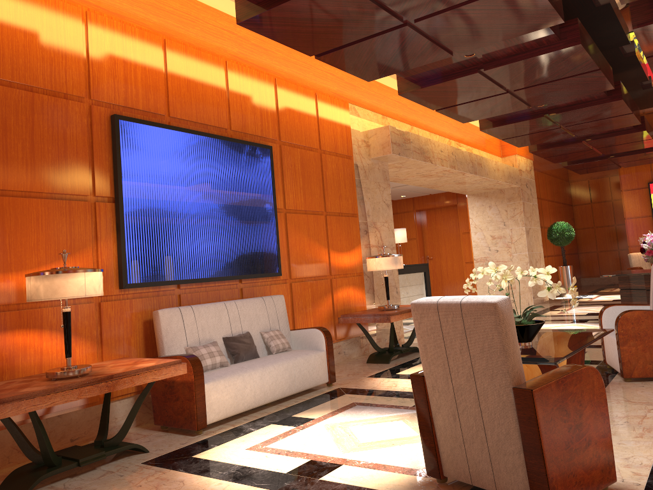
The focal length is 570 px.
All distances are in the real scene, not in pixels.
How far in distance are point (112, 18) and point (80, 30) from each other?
1.28ft

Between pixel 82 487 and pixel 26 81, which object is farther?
pixel 26 81

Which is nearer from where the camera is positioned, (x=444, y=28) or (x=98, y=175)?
(x=98, y=175)

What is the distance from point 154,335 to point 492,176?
8548 mm

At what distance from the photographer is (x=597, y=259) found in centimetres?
1842

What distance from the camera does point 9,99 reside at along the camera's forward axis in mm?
4062

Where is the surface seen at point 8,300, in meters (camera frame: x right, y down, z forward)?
(-2.19, 0.54, 3.90)

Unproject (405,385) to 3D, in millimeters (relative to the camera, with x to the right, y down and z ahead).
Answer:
(748, 1549, 5364)

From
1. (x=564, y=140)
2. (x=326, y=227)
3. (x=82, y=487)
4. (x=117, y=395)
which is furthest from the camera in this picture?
(x=564, y=140)

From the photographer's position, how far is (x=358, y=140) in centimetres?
807

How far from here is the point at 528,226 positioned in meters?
13.3

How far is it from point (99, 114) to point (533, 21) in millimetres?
3953

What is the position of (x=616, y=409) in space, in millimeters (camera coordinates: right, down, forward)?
(2042, 1320, 3980)

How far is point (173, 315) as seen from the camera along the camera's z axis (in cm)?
470

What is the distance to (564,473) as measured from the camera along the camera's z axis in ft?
7.93

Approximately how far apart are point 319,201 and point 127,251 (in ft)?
9.50

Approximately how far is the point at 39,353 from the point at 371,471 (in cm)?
250

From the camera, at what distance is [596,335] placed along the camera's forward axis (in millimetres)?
4260

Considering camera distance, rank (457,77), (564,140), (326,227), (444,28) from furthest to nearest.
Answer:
1. (564,140)
2. (326,227)
3. (457,77)
4. (444,28)

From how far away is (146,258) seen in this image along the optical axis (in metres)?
4.80

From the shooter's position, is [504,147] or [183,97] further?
[504,147]

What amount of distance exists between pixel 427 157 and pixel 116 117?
5530 mm

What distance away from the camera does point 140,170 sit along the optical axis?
485 cm
